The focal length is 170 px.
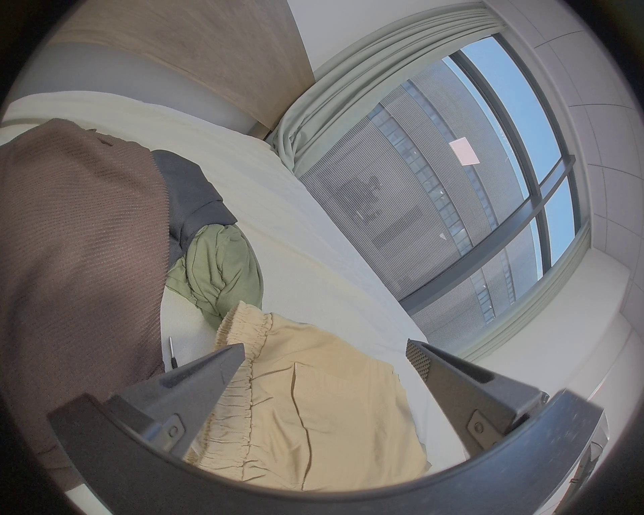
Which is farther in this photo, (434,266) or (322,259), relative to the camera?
(434,266)

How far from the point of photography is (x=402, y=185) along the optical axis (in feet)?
3.49

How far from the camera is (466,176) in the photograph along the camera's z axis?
0.97 meters

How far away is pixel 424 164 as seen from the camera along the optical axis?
3.238 feet

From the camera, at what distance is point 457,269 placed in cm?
116.6

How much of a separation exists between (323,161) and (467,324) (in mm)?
1866

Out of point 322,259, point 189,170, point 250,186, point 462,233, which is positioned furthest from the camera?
point 462,233

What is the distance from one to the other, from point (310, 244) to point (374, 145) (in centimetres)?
92.7

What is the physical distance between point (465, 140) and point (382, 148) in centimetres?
64.8

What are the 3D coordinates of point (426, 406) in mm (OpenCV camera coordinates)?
(348, 499, 421)

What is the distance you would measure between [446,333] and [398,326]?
1.09 m

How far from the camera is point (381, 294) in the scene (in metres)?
0.87

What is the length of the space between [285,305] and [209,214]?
0.17 meters

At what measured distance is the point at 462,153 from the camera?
0.91m

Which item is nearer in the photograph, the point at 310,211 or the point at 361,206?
the point at 310,211

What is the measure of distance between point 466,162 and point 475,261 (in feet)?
2.42

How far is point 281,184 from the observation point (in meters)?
0.64

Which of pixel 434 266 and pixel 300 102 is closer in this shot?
pixel 300 102

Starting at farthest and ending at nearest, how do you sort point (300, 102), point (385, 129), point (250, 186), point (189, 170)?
1. point (385, 129)
2. point (300, 102)
3. point (250, 186)
4. point (189, 170)

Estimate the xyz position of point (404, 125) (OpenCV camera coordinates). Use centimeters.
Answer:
(53.1, -87.2, 90.2)

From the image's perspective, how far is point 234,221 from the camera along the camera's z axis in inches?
8.93

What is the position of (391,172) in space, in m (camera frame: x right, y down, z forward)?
(0.450, -0.572, 1.039)

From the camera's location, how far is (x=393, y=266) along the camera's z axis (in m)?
1.30
